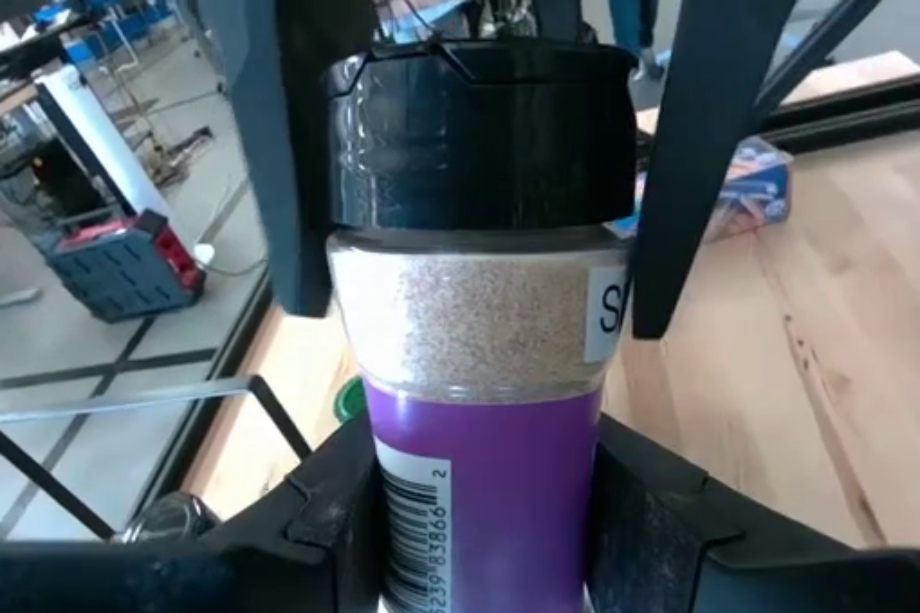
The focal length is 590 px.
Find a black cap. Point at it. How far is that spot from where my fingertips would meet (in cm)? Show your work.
Where the fingertips would meet: pixel (471, 431), depth ≈ 11.0 cm
Black cap: pixel (482, 127), depth ≈ 6.3 cm
Forward = object depth − fingertip depth = 6.3 − 11.0 = -4.7 cm
Right of the fingertips ≈ -0.3 cm
Down from the fingertips ≈ -4.1 cm
Straight-line distance = √(forward² + right² + down²) = √((-4.7)² + (-0.3)² + (-4.1)²) = 6.2 cm
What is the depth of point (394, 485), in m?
0.08
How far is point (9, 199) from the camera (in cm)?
319.4
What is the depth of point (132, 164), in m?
2.36
